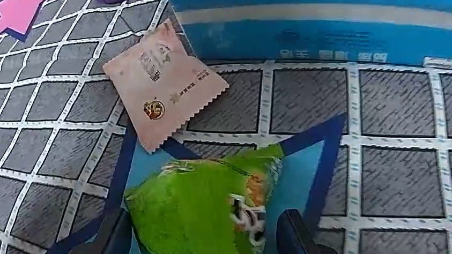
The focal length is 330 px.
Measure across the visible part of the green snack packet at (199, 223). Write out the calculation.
Real size ~ 4.6 cm
Edges: (129, 211), (265, 235)
Size in pixels = sqrt((265 - 129)**2 + (235 - 211)**2) = 138 px
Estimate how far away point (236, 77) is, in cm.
16.9
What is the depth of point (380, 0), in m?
0.117
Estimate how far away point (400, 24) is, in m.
0.123
